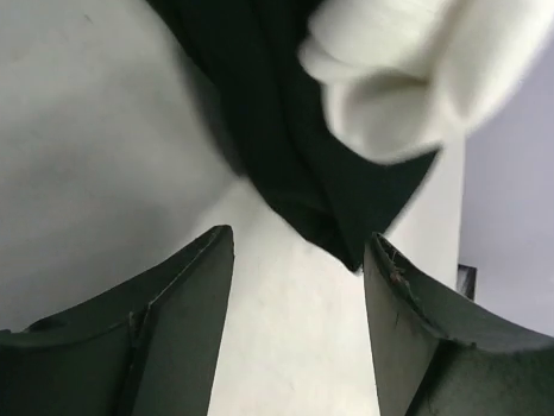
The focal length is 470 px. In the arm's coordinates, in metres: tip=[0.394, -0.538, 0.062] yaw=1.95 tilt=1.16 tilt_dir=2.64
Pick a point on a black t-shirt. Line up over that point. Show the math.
Black t-shirt: at (278, 51)
Spot straight below the gripper: (216, 221)
Offset right in the image ≈ -0.008 m (as if seen from straight overhead; perspective puts the point's pixel right of the landing spot)
Offset up in the image ≈ 0.057 m
Image right, in the arm's axes = (cos(yaw), sin(yaw)) = (cos(1.95), sin(1.95)) = (-0.370, 0.929)
Image up, in the arm's axes = (-sin(yaw), cos(yaw)) = (-0.929, -0.370)
Move = offset right × image right + offset up × image up = -0.008 × (-0.370, 0.929) + 0.057 × (-0.929, -0.370) = (-0.050, -0.029) m
Target = tip + move = (0.394, -0.538) + (-0.050, -0.029) = (0.344, -0.567) m
Length of the move = √((-0.050)² + (-0.029)²) = 0.058 m
Lined up before moving (within 0.02 m)? 0.058 ≥ 0.02, so no
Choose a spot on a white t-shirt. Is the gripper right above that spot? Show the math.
White t-shirt: at (458, 26)
Spot straight below the gripper: (216, 221)
Offset right in the image ≈ 0.003 m
Offset up in the image ≈ 0.064 m
Image right, in the arm's axes = (cos(yaw), sin(yaw)) = (cos(1.95), sin(1.95)) = (-0.370, 0.929)
Image up, in the arm's axes = (-sin(yaw), cos(yaw)) = (-0.929, -0.370)
Move = offset right × image right + offset up × image up = 0.003 × (-0.370, 0.929) + 0.064 × (-0.929, -0.370) = (-0.061, -0.021) m
Target = tip + move = (0.394, -0.538) + (-0.061, -0.021) = (0.333, -0.559) m
Length of the move = √((-0.061)² + (-0.021)²) = 0.065 m
Lined up (within 0.02 m)? 0.065 ≥ 0.02, so no
